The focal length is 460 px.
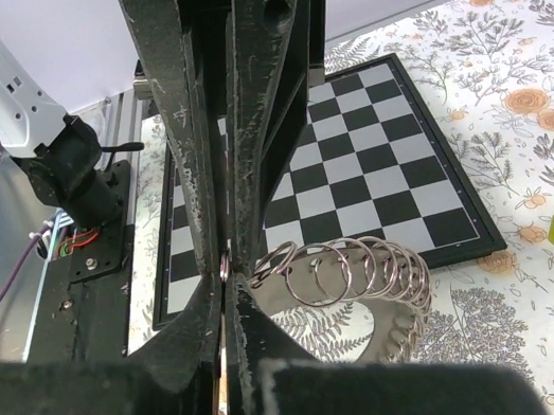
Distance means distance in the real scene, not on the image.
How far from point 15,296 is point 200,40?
508 mm

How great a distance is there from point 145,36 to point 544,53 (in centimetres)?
55.2

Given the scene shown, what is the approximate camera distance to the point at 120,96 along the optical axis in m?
0.80

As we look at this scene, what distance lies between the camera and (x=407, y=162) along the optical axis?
1.552 ft

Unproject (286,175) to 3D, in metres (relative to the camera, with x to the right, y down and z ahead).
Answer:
(0.009, -0.035, 0.509)

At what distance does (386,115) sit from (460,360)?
277mm

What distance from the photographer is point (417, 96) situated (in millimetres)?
534

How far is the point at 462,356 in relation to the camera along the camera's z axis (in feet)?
1.17

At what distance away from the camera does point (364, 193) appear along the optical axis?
0.46m

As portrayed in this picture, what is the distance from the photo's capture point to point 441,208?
428 millimetres

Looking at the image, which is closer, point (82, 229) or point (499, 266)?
point (499, 266)

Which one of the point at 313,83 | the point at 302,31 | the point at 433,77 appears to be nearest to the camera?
the point at 302,31

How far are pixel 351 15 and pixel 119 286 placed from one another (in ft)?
1.87

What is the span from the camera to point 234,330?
0.09 m

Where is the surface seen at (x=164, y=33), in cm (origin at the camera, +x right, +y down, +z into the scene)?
(-3.3, -5.1, 13.2)

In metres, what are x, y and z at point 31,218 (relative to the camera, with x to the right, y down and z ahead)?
(-0.360, 0.016, 0.635)

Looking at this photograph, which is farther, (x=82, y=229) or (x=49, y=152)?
(x=82, y=229)

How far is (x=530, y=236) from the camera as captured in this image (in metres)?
0.41

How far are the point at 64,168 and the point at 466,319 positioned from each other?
1.360 feet

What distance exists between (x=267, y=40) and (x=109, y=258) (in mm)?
448

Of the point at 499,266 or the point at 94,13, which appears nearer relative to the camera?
the point at 499,266

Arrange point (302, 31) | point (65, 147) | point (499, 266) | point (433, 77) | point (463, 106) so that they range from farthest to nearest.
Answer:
point (433, 77)
point (463, 106)
point (65, 147)
point (499, 266)
point (302, 31)

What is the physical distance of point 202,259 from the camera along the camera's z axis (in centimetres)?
14.9
